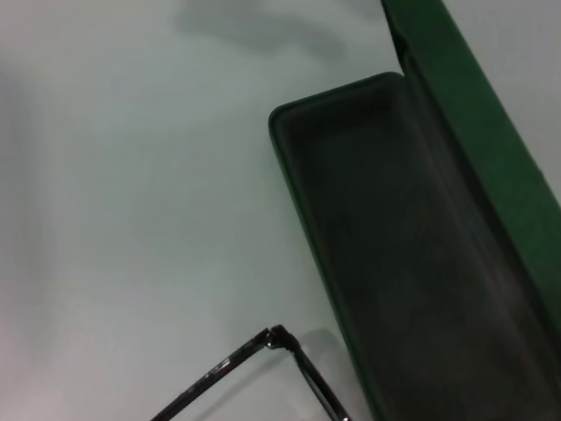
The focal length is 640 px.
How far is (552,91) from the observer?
0.997 ft

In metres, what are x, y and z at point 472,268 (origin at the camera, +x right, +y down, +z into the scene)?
(0.078, 0.024, 0.263)

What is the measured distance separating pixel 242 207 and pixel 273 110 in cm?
4.9

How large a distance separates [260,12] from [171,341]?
17.2 centimetres

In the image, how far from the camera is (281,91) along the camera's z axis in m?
0.308

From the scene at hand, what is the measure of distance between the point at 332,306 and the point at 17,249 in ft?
0.460

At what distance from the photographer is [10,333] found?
26.8 cm

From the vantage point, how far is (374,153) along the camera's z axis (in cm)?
28.4

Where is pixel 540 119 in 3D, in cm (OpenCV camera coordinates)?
(12.0, -4.2, 29.8)

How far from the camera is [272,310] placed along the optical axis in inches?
10.55

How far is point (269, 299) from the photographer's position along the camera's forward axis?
270mm

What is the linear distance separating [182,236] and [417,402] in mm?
118

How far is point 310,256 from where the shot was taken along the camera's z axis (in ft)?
0.907

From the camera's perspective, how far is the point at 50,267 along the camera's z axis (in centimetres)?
27.8

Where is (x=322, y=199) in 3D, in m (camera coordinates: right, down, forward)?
(0.018, -0.005, 0.277)

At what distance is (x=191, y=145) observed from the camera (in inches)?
11.75

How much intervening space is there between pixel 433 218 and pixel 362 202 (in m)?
0.031

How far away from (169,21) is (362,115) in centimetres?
11.5
